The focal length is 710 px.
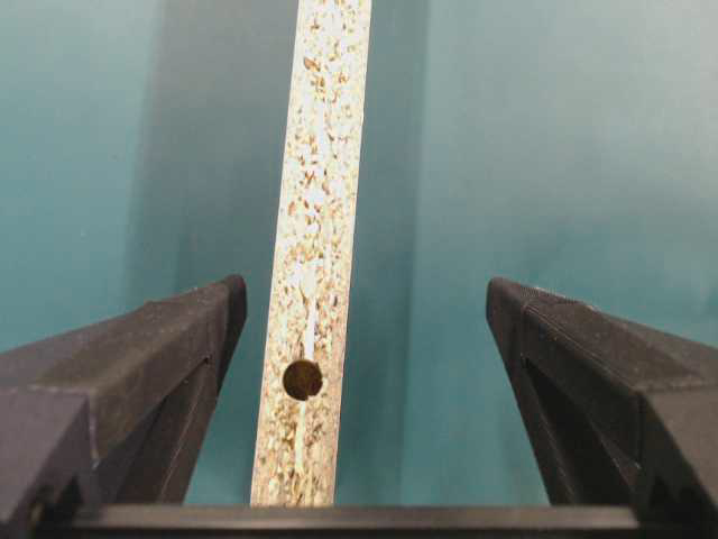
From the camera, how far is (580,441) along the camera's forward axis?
11.9 cm

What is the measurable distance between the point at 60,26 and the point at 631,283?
176 millimetres

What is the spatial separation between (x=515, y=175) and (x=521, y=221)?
1.3cm

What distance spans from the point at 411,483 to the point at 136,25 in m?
0.15

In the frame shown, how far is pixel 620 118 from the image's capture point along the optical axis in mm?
208

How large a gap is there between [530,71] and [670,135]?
1.78 inches

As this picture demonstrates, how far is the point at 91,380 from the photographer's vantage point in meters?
0.08

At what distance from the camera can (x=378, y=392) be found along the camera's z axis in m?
0.19

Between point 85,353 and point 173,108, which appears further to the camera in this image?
point 173,108

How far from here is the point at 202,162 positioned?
0.647ft

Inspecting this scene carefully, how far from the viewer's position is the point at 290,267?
14.3 cm

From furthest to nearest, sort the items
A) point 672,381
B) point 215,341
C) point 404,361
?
1. point 404,361
2. point 215,341
3. point 672,381

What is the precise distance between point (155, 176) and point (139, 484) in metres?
0.10

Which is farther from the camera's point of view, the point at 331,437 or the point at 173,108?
the point at 173,108

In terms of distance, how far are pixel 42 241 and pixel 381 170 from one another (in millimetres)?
94

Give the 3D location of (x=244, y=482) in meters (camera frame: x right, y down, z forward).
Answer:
(-0.027, 0.057, 0.187)

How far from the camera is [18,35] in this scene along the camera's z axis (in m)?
0.20

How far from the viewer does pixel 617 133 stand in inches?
8.15

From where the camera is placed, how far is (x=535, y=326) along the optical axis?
0.403ft

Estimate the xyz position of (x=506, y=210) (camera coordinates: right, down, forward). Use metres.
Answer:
(0.045, -0.015, 0.202)

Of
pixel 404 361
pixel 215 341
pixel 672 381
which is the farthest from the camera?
pixel 404 361

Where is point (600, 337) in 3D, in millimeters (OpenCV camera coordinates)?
(37, 11, 105)

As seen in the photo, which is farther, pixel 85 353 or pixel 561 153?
pixel 561 153
